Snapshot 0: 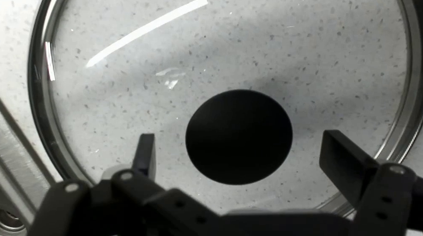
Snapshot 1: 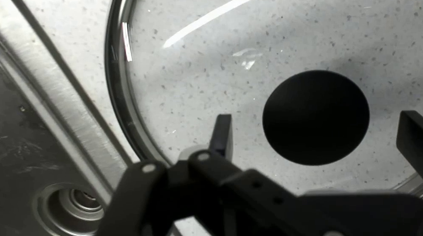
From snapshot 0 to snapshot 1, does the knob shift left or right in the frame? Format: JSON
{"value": "right"}

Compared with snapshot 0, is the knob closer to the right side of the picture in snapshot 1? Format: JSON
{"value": "yes"}

